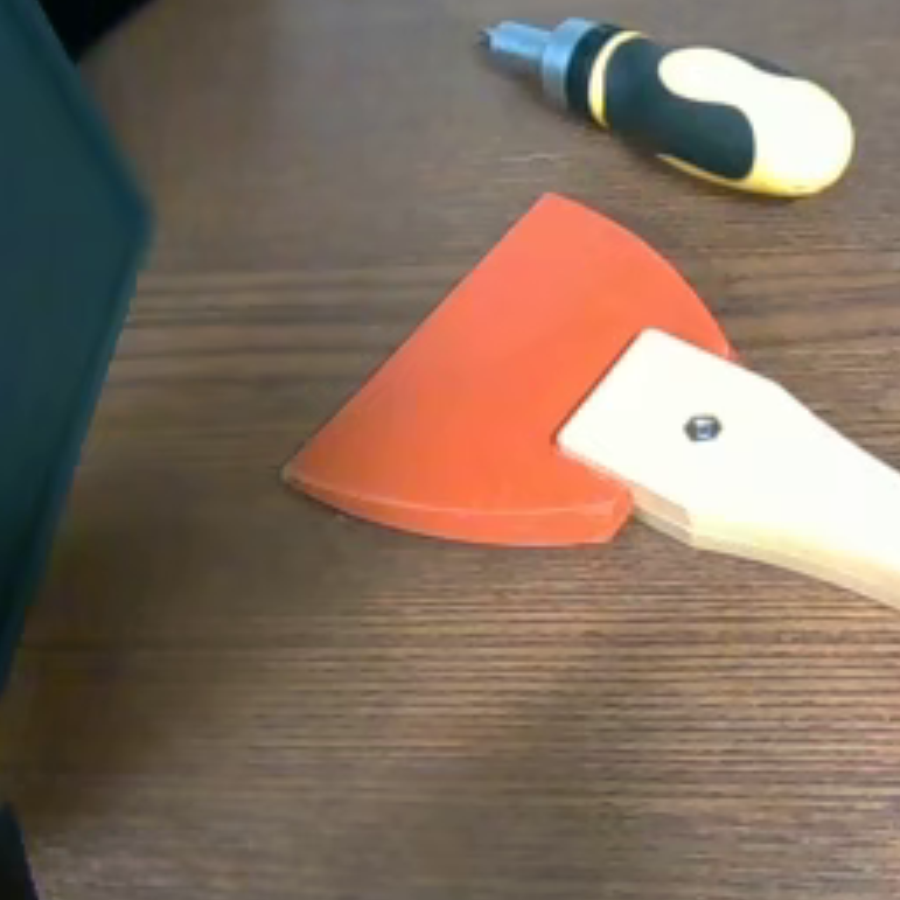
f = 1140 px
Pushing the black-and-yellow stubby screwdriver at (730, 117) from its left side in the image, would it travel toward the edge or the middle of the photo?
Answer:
The edge.
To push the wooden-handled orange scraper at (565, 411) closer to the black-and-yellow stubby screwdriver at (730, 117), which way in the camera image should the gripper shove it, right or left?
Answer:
Right.
